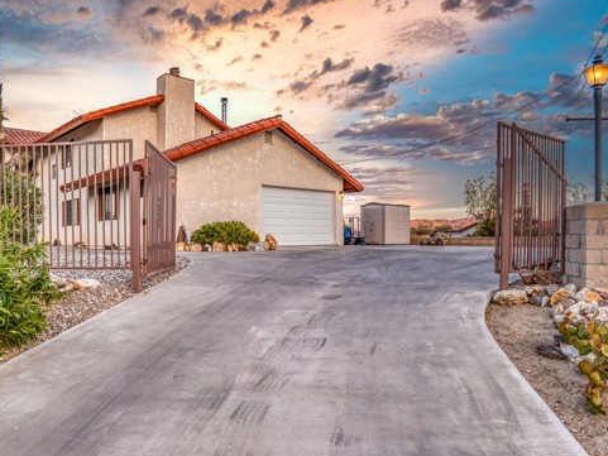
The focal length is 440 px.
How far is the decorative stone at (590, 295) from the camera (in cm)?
525.4
